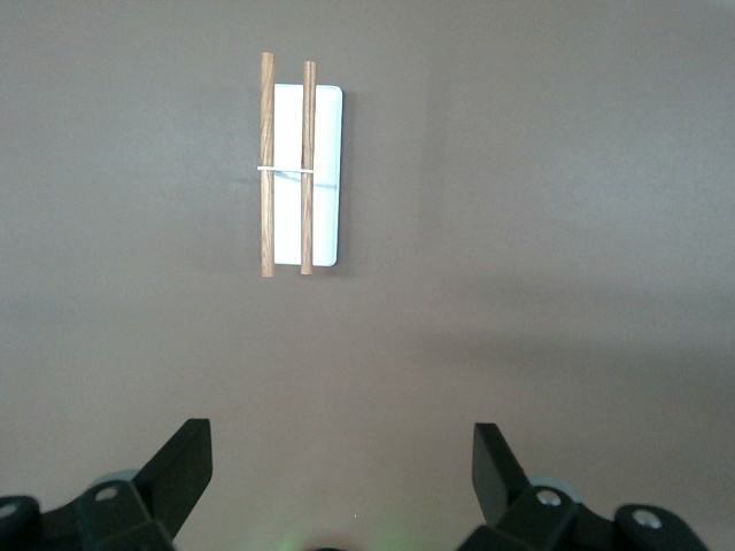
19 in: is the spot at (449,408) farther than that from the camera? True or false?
true
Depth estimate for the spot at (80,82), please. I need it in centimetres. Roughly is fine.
about 61 cm
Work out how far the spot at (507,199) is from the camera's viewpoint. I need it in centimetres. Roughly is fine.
about 61 cm
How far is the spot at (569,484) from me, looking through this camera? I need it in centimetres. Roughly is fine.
about 66 cm
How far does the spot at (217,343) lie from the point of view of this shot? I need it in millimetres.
about 652 mm
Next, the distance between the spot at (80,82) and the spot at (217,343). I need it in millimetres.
about 408 mm
